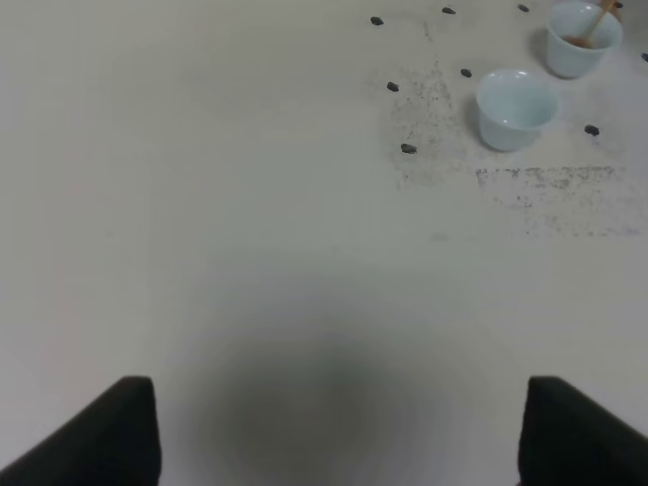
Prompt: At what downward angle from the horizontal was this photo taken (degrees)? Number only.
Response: 56

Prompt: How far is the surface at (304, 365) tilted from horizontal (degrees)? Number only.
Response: 0

